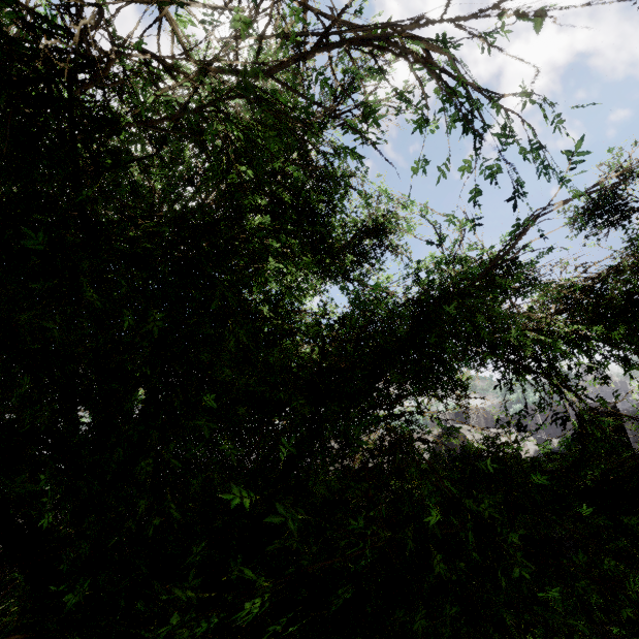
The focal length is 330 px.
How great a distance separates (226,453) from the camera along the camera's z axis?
1.70m

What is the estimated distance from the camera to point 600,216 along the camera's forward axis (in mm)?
7055

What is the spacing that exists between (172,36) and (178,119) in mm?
465

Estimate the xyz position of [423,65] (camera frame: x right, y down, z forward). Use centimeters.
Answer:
(24, -59, 76)

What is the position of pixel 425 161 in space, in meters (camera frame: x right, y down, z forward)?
(0.59, -0.88, 1.82)

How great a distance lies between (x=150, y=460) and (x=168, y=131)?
5.19 ft

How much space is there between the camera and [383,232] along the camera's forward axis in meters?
6.89

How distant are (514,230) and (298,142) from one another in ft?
4.04

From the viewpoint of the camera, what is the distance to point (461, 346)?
10.6 ft

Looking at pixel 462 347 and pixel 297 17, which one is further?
pixel 462 347

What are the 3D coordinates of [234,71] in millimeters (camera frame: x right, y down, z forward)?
(-319, -933, 1246)

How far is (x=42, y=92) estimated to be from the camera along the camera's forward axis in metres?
1.44

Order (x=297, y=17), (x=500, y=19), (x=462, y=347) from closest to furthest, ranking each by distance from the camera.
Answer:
(x=500, y=19)
(x=297, y=17)
(x=462, y=347)

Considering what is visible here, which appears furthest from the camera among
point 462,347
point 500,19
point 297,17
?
point 462,347

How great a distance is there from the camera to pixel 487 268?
2686 mm

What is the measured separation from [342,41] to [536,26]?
1.66 ft

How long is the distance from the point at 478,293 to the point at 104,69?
2078 millimetres

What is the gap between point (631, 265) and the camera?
3545 millimetres

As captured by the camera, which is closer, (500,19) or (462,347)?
(500,19)

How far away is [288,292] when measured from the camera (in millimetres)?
2330

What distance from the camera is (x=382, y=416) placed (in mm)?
2585

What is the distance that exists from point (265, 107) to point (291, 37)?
0.75 ft
